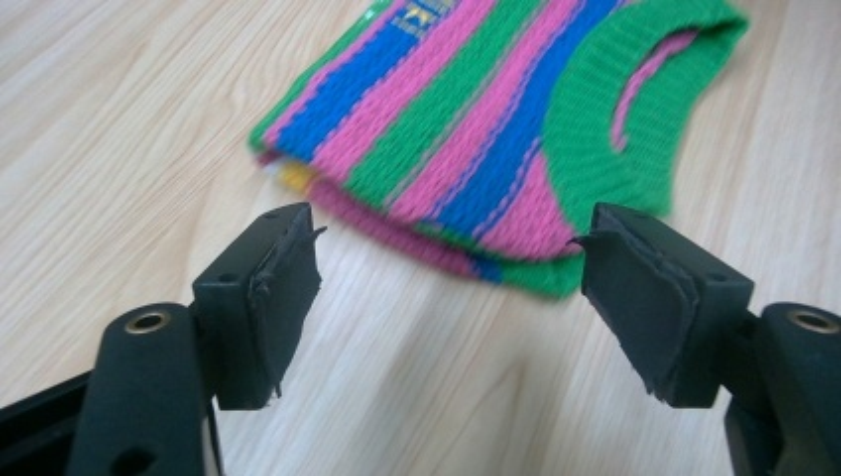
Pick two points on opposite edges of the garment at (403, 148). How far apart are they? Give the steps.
Real size: about 14.8 cm
Edge pixels: (250, 148), (677, 148)
Size in the image = 677 - 250 = 427 px
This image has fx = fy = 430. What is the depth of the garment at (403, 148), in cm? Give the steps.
Distance from the camera = focal length * real size / size in the image = 430 * 14.8 / 427 = 14.9 cm
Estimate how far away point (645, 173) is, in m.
0.142
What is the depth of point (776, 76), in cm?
16.1
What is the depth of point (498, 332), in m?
0.129
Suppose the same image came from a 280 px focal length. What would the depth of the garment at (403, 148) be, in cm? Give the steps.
Distance from the camera = focal length * real size / size in the image = 280 * 14.8 / 427 = 9.7 cm
